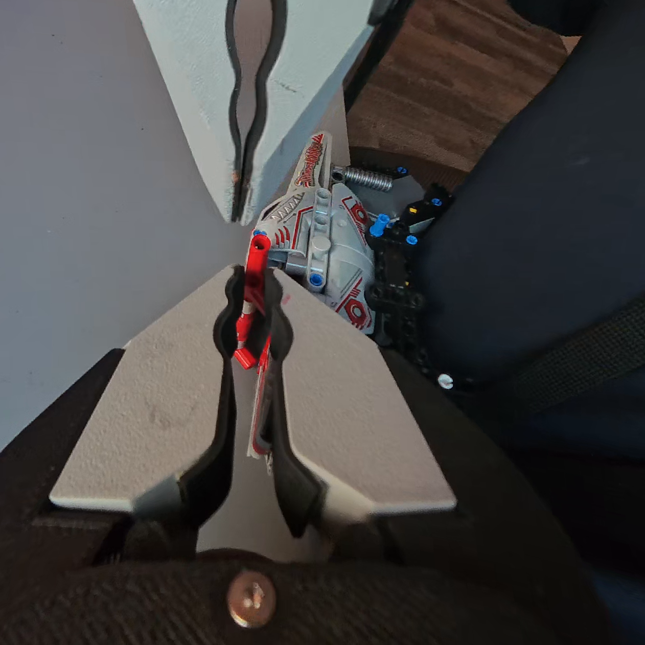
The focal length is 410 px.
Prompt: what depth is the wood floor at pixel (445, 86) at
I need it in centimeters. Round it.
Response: 205cm

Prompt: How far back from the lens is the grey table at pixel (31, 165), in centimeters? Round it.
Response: 18cm

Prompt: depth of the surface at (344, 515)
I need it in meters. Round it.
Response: 0.07m

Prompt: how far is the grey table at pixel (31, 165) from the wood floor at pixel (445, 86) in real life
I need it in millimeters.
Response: 2259mm

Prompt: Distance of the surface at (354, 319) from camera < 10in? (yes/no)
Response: yes

